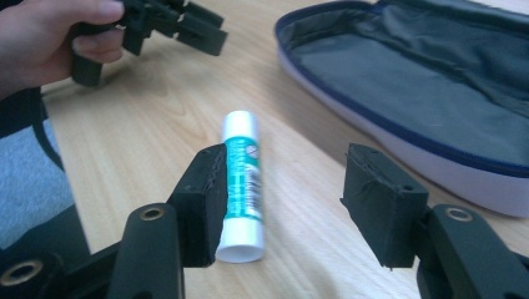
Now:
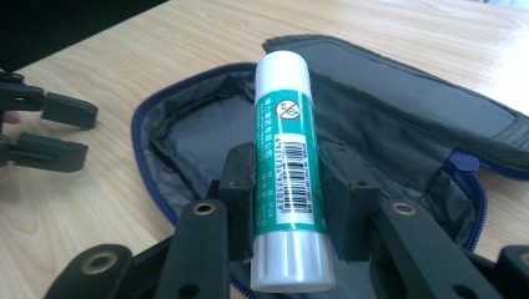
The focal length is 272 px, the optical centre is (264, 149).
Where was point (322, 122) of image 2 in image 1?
[434, 52]
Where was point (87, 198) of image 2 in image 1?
[223, 97]
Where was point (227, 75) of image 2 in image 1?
[344, 11]
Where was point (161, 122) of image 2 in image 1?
[288, 42]
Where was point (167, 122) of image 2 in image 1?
[292, 44]
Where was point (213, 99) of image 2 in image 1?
[328, 33]
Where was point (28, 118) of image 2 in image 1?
[161, 45]
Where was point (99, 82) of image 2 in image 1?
hidden
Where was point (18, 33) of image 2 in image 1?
out of view
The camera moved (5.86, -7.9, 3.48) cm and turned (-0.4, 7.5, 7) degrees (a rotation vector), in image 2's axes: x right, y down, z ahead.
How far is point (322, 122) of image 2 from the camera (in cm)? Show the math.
Same point in image 1: (434, 52)
Lens distortion: small
Corrected for the turn = (434, 52) rotated by (0.4, -7.5, -7) degrees = (376, 40)
Shift in y = 40 - 122 = -82 px
Pixels from centre = 40 - 149 = -109 px
Depth = (focal length * move down - pixels from centre * move ahead) / shift = (272 * (-7.9) - (-109) * 3.48) / (-82) = (-2148.8 - (-379.32)) / (-82) = -1769.48 / (-82) = 21.6 cm
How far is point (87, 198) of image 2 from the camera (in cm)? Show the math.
Same point in image 1: (223, 97)
Lens distortion: small
Corrected for the turn = (223, 97) rotated by (0.4, -7.5, -7) degrees = (179, 101)
Shift in y = 101 - 198 = -97 px
Pixels from centre = 101 - 149 = -48 px
Depth = (focal length * move down - pixels from centre * move ahead) / shift = (272 * (-7.9) - (-48) * 3.48) / (-97) = (-2148.8 - (-167.04)) / (-97) = -1981.76 / (-97) = 20.4 cm
